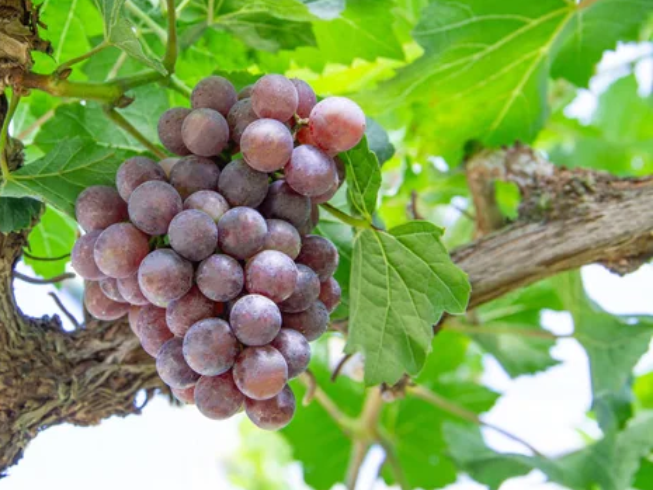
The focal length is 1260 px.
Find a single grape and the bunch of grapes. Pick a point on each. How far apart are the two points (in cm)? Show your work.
Single grape: pixel (165, 277), depth ≈ 45.3 cm
Bunch of grapes: pixel (223, 243), depth ≈ 46.2 cm
Gap across the image ≈ 2.4 cm
Depth gap = 46.2 - 45.3 = 0.9 cm
Distance = √(gap across the image² + depth gap²) = √(2.4² + 0.9²) = 2.6 cm
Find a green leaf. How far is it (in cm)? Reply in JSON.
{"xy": [55, 176], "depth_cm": 51.5}
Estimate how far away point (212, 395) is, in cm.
45.5
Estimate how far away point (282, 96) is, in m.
0.47
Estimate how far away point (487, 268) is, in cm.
62.4
